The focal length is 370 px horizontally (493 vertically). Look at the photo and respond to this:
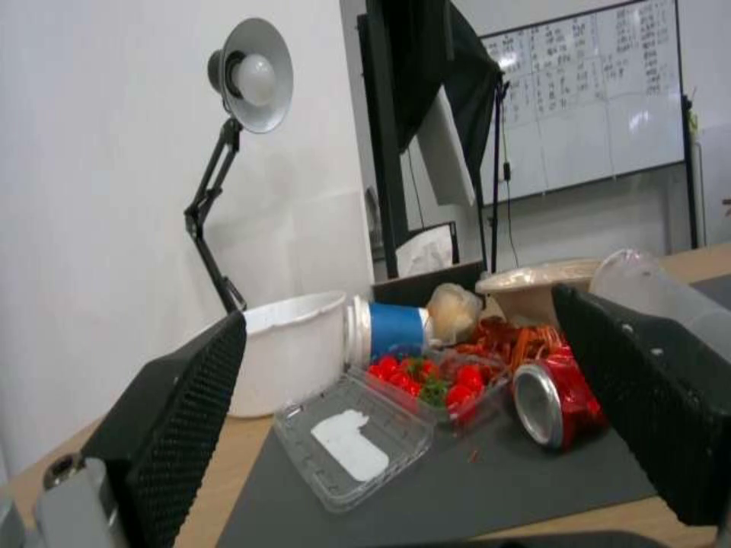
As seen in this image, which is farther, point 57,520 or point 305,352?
point 305,352

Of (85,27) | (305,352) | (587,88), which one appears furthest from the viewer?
(587,88)

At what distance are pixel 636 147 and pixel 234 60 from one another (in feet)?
9.624

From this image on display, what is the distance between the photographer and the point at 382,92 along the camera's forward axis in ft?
3.044

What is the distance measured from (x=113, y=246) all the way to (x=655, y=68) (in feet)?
10.589

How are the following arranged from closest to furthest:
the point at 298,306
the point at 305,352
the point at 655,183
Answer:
the point at 305,352
the point at 298,306
the point at 655,183

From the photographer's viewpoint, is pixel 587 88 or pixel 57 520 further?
pixel 587 88

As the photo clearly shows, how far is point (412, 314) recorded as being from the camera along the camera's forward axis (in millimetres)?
544

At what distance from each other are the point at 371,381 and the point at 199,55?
0.713 metres

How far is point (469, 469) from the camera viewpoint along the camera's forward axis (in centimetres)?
29.2

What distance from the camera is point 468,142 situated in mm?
1360

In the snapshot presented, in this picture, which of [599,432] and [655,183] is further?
[655,183]

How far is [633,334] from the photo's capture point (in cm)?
8.4

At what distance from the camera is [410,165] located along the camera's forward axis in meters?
2.739

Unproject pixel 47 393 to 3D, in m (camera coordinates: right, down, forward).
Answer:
(-0.753, 0.195, 0.858)

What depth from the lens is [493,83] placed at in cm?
145.6

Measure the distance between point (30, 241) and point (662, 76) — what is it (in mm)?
3417

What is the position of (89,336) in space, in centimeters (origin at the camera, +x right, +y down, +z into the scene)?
(-64.7, 9.5, 85.1)

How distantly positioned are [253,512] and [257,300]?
58.2cm

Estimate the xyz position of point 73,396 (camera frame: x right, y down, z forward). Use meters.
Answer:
(-0.692, 0.202, 0.860)

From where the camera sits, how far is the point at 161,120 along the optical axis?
81.8cm

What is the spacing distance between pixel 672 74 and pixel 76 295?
3416 millimetres

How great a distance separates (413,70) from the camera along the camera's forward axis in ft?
3.039
